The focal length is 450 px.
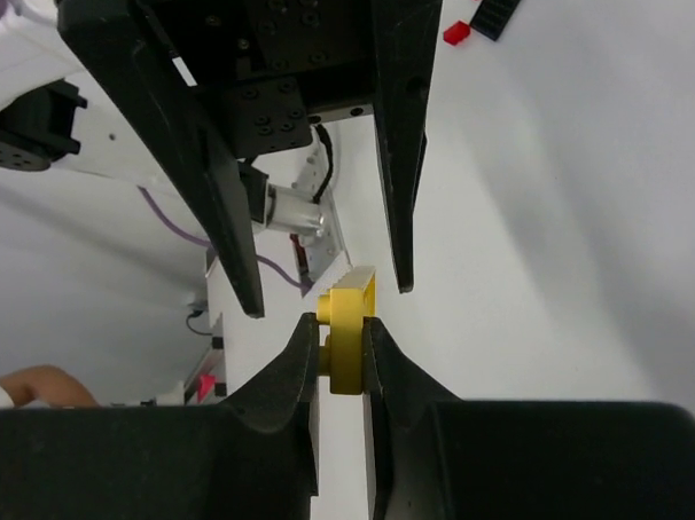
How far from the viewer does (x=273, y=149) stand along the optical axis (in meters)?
0.21

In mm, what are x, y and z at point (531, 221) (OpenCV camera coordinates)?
(148, -31, 361)

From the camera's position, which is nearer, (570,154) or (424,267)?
(570,154)

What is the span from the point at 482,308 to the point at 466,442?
37.6 cm

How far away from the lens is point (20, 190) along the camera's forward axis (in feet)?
3.12

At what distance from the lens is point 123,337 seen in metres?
1.35

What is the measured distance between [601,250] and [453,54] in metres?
0.27

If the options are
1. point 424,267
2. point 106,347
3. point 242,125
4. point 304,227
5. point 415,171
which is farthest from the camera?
point 106,347

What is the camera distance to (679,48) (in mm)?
281

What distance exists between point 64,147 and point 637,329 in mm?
486

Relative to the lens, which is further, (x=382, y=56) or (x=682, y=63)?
(x=682, y=63)

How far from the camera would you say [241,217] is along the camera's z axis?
18.7 centimetres

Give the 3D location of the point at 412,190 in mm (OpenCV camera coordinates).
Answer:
(24, -26, 166)

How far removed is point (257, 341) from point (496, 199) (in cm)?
56.8

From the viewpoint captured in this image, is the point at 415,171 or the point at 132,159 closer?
the point at 415,171

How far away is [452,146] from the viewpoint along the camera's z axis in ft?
1.49

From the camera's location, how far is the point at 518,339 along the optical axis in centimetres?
35.7

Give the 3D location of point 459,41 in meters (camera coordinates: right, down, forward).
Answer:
(0.115, -0.225, 0.462)

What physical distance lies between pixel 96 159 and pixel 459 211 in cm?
36.1

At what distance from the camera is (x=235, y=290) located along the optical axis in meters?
0.18

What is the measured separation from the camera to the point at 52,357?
1.31 m

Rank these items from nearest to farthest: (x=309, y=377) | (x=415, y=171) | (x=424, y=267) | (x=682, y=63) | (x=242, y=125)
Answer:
1. (x=309, y=377)
2. (x=415, y=171)
3. (x=242, y=125)
4. (x=682, y=63)
5. (x=424, y=267)

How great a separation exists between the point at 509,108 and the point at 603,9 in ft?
0.31
